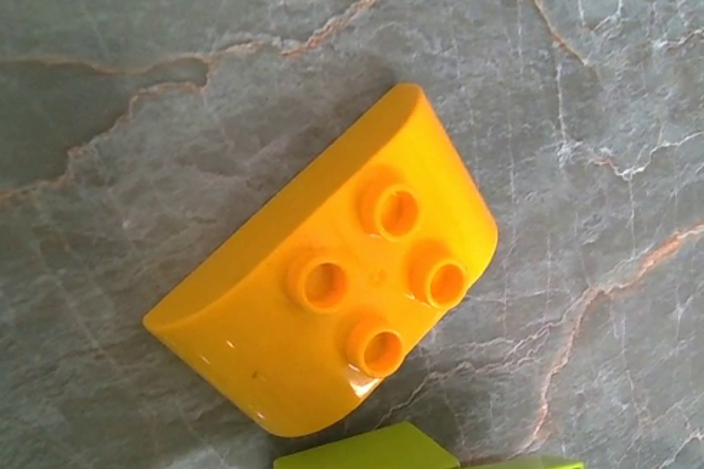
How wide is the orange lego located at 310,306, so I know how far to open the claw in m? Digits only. 0.035
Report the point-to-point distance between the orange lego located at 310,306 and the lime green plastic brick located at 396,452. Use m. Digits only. 0.045
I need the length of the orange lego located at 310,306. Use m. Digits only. 0.058
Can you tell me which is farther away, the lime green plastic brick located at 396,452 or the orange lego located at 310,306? lime green plastic brick
